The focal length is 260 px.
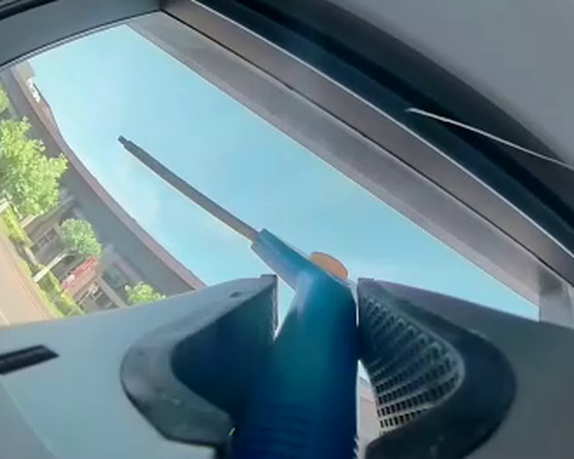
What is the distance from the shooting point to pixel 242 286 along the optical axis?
103 millimetres

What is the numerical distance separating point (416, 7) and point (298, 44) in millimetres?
137

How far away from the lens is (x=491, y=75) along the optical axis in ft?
0.604

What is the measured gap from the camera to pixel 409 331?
0.080 metres

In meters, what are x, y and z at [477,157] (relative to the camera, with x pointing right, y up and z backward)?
(0.140, 0.045, -0.159)

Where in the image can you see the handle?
(294, 435)

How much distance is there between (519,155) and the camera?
6.02 inches

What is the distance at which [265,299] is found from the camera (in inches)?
4.08

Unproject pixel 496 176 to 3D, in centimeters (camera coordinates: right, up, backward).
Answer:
(15.6, 3.0, -16.0)

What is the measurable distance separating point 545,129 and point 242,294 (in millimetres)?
323

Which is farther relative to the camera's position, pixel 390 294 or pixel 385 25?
pixel 385 25

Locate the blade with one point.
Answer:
(188,193)

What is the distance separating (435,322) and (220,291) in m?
0.071

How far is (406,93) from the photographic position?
15.9 centimetres

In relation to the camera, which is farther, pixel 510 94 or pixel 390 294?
pixel 510 94

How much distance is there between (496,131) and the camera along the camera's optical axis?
0.153 m

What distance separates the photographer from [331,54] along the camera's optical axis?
164 millimetres

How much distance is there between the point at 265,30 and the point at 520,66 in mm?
250

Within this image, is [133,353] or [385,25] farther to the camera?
[385,25]
